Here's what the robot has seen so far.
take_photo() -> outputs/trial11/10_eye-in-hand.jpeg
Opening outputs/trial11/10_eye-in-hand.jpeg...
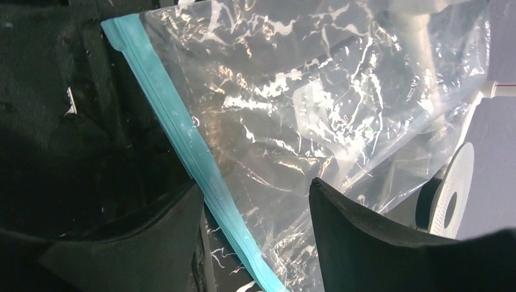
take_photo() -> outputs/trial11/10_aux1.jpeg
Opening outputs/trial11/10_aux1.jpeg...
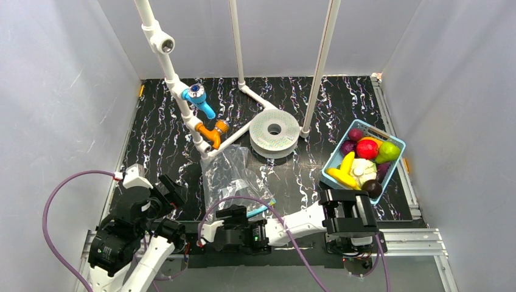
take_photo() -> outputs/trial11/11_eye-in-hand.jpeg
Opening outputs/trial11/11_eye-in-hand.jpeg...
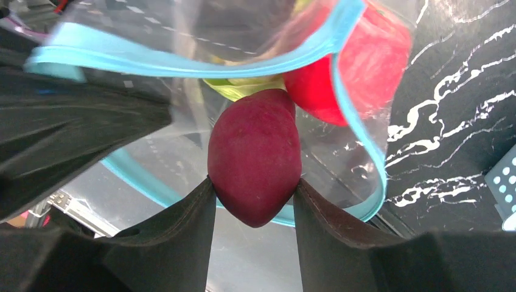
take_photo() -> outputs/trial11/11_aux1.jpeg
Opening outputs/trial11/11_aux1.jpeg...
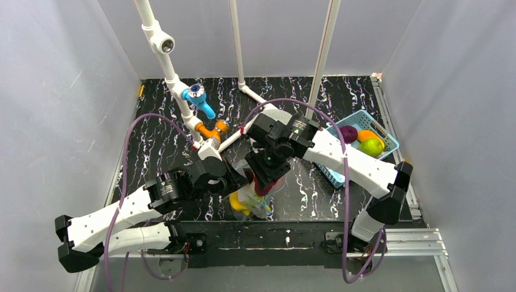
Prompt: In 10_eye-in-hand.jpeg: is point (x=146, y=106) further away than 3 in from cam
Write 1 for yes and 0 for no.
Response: 1

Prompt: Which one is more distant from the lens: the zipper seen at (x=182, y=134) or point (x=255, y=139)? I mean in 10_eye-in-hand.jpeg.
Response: point (x=255, y=139)

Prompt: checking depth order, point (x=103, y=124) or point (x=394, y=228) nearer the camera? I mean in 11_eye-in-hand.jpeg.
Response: point (x=103, y=124)

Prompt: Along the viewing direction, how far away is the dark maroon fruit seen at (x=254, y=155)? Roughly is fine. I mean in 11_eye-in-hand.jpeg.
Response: 5 in

